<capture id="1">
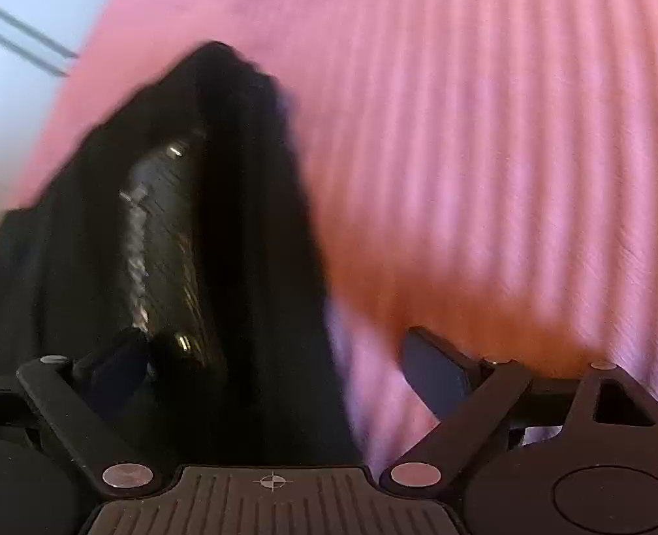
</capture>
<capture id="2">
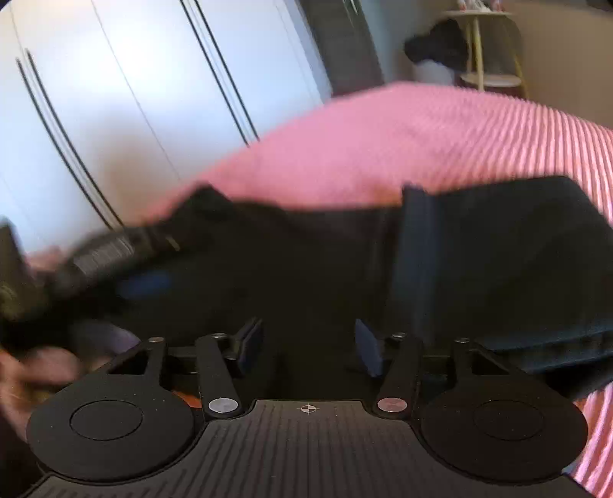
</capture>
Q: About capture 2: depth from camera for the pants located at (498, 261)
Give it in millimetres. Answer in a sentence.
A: In camera coordinates, the pants located at (498, 261) have a depth of 181 mm.
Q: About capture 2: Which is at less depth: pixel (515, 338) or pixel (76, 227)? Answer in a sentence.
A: From the camera's viewpoint, the closer of pixel (515, 338) and pixel (76, 227) is pixel (515, 338).
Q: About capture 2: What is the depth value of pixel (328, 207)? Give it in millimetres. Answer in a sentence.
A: The camera is separated from pixel (328, 207) by 308 mm.
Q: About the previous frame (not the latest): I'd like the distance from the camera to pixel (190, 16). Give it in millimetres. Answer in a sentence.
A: The photo places pixel (190, 16) at a depth of 334 mm.
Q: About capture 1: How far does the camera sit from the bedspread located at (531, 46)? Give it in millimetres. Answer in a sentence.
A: The z-distance from the camera to the bedspread located at (531, 46) is 140 mm.
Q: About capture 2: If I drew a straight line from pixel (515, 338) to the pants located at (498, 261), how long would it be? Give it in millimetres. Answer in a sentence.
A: The straight-line distance between pixel (515, 338) and the pants located at (498, 261) is 67 mm.
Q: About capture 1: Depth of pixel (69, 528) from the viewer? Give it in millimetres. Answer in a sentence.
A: Pixel (69, 528) sits 45 mm from the camera.
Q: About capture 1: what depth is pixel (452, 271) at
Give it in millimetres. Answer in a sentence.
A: In camera coordinates, pixel (452, 271) has a depth of 138 mm.
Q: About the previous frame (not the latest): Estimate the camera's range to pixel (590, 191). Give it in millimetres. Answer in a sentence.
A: Measured from the camera, pixel (590, 191) is 117 mm away.
